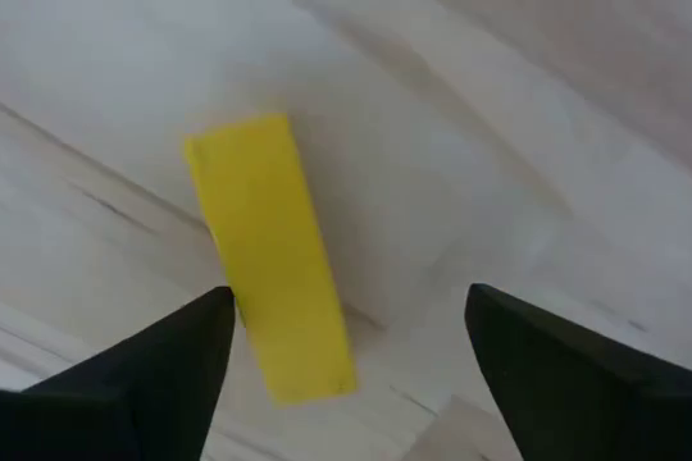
Determine how far the end effector tips are from the yellow bar.
[A] 5.3 cm
[B] 2.6 cm
[C] 10.9 cm
[B]

